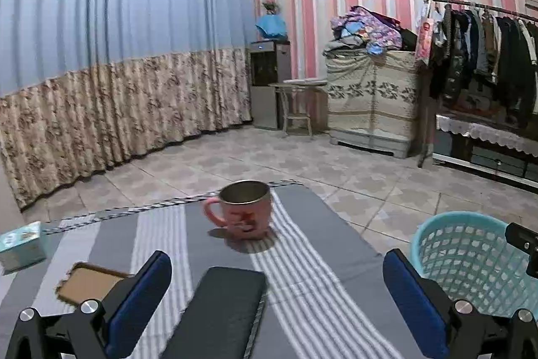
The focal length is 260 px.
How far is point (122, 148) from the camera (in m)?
2.097
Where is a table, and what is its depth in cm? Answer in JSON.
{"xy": [318, 291], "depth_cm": 28.0}
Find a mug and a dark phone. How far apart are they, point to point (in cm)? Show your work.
Mug: at (242, 214), depth ≈ 34.6 cm
Dark phone: at (217, 327), depth ≈ 22.3 cm
Difference across the image ≈ 10.1 cm
Depth difference = 34.6 − 22.3 = 12.3 cm
Distance = √(difference across the image² + depth difference²) = √(10.1² + 12.3²) = 15.9 cm
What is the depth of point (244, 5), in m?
2.595
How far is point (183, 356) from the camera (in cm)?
18.9
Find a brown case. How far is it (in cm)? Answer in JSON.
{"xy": [87, 285], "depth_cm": 27.1}
